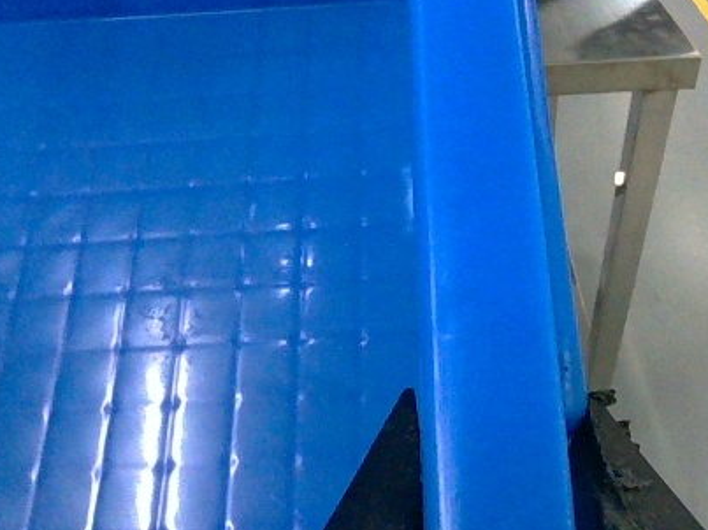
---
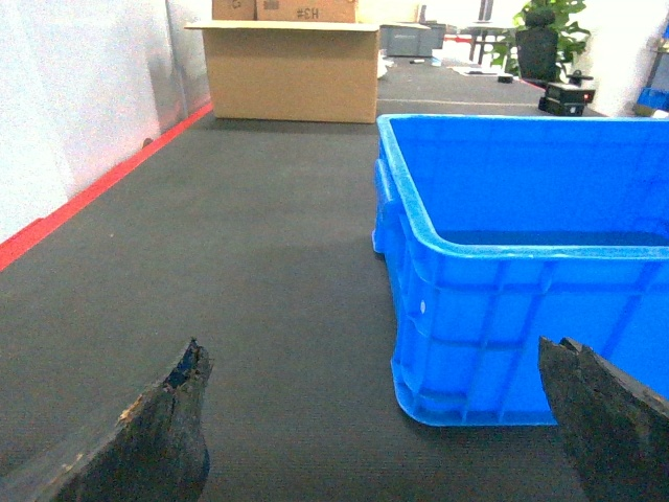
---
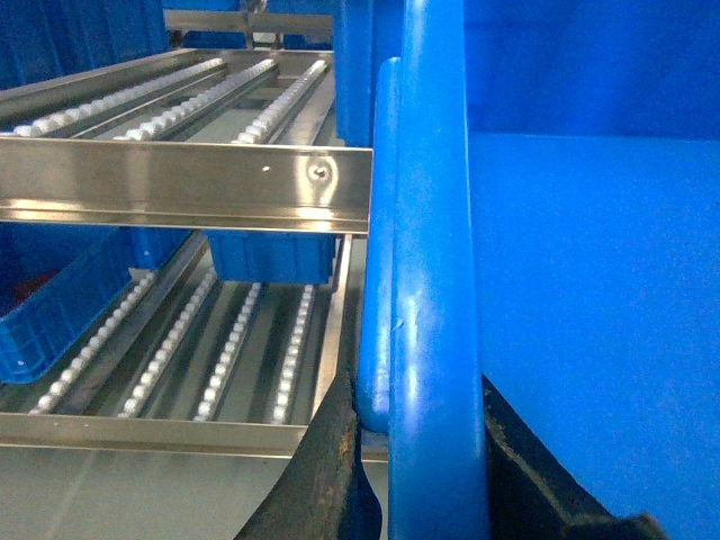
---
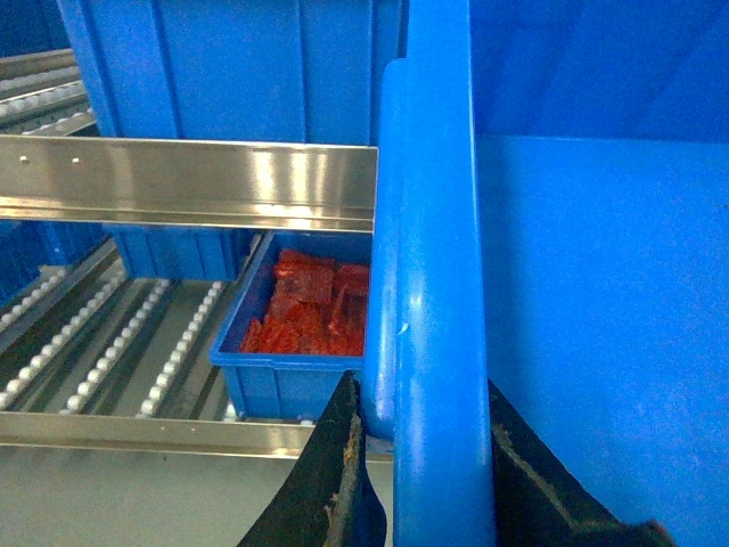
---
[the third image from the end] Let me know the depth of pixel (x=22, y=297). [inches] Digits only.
18.7

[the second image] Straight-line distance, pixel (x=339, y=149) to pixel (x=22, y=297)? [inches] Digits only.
26.7

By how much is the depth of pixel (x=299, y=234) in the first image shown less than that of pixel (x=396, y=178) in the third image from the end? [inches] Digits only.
3.2

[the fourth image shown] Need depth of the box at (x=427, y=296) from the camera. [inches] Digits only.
3.2

